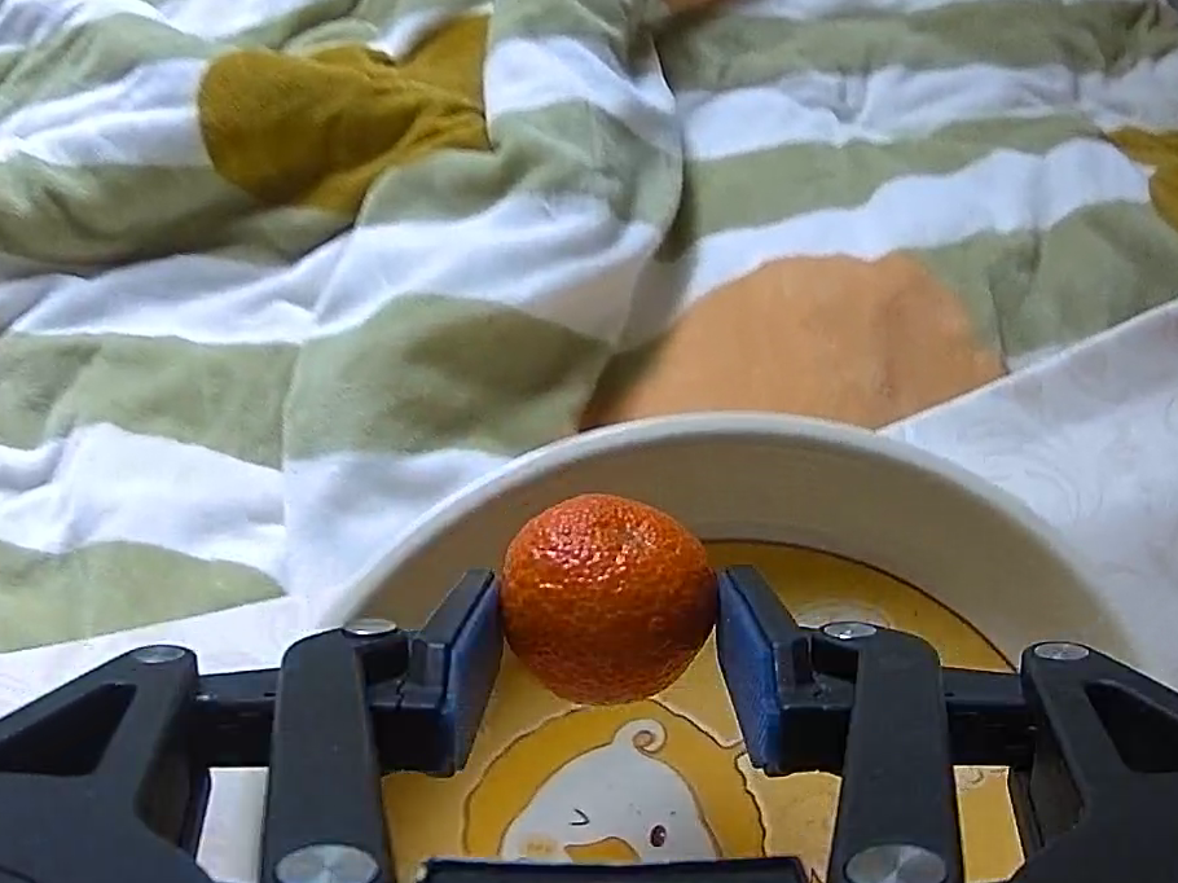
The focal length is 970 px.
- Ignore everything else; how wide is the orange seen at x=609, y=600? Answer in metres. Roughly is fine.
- 0.03 m
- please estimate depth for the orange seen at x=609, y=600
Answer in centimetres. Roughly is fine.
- 12 cm
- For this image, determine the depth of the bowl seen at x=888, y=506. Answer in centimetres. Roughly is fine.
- 20 cm
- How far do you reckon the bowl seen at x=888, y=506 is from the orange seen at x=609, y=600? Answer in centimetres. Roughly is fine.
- 10 cm
